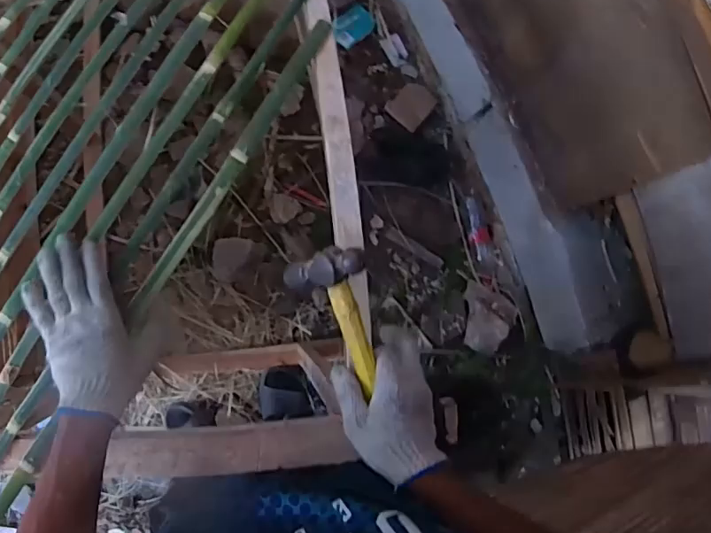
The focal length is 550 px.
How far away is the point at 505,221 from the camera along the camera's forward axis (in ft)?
4.581

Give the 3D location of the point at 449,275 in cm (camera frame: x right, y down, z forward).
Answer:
(24.8, 2.7, 141.8)

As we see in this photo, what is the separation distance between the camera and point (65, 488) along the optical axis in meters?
0.396

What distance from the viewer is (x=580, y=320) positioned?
1.237 meters

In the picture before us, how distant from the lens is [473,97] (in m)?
1.304

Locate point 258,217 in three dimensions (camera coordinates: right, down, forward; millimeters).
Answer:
(-243, -123, 1351)

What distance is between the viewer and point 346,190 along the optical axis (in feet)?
1.938

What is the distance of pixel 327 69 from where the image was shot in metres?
0.593

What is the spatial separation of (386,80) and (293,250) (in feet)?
1.770

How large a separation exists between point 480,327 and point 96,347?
1033 mm

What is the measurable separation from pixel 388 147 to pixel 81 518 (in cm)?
123.9

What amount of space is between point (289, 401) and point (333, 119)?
37.26 inches

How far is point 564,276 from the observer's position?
1.274 meters

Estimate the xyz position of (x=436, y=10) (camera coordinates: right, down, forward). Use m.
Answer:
(0.236, -0.624, 1.261)

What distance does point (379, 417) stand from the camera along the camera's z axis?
520mm

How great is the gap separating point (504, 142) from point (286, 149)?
56.2 centimetres

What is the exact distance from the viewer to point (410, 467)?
1.649ft
